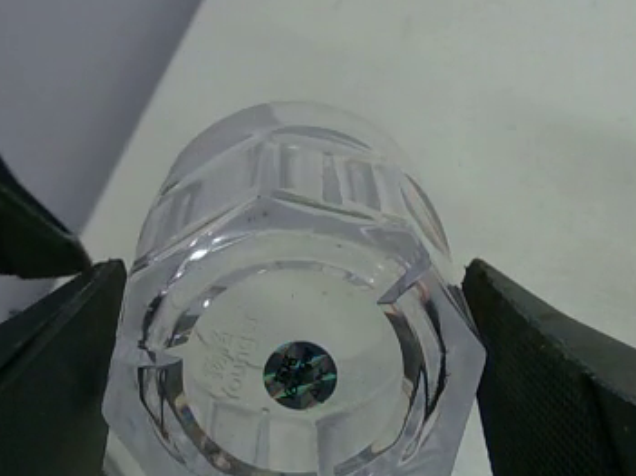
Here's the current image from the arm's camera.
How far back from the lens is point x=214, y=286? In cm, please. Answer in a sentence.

In this image, the depth of point x=214, y=286 is roughly 12.4 cm.

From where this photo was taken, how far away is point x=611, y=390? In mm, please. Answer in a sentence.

In this image, the depth of point x=611, y=390 is roughly 80 mm.

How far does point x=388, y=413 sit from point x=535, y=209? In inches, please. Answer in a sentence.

The distance of point x=535, y=209 from point x=388, y=413 is about 12.3 in.

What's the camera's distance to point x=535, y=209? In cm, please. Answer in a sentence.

Point x=535, y=209 appears at a camera distance of 41.9 cm.

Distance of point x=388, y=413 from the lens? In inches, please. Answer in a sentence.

Relative to the camera, point x=388, y=413 sits at a depth of 5.2 in.

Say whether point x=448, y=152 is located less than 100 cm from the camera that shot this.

yes

